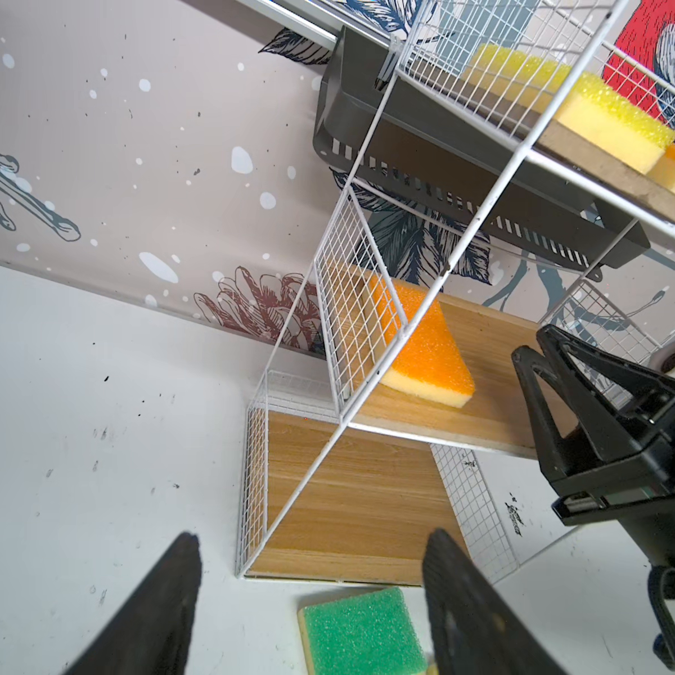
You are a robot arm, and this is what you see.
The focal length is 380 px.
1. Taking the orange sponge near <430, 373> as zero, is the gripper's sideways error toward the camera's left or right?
Left
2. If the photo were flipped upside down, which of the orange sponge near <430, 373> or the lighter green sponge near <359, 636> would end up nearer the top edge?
The lighter green sponge
